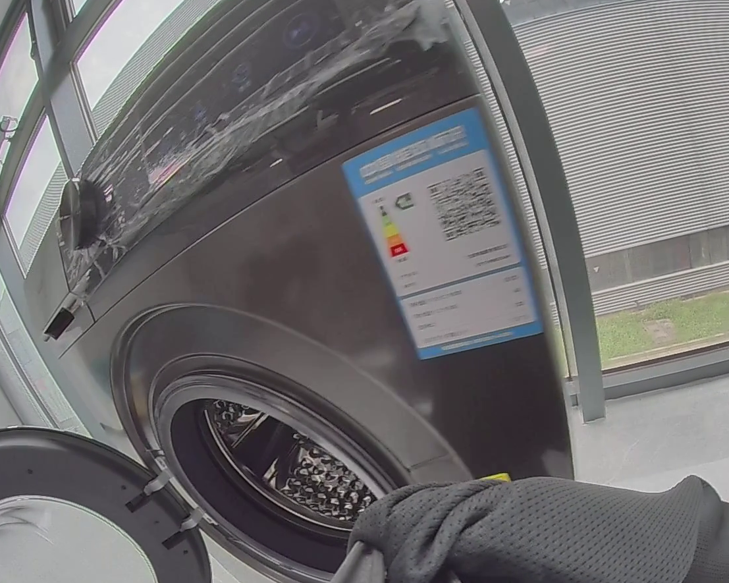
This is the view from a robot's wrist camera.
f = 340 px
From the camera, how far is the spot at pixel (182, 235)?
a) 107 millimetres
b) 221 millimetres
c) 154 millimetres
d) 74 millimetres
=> b) 221 millimetres
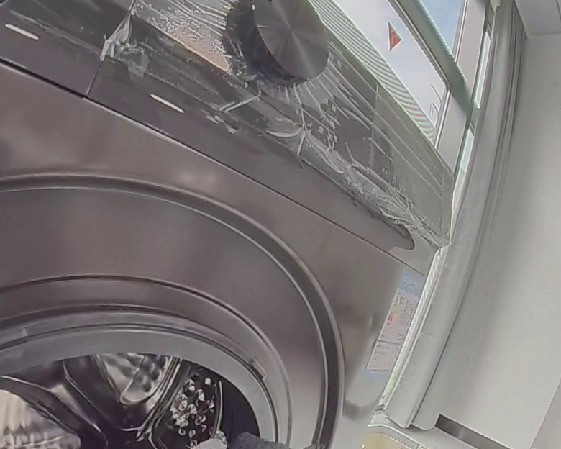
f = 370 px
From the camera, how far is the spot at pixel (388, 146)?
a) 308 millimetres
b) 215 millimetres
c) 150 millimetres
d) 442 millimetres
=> a) 308 millimetres
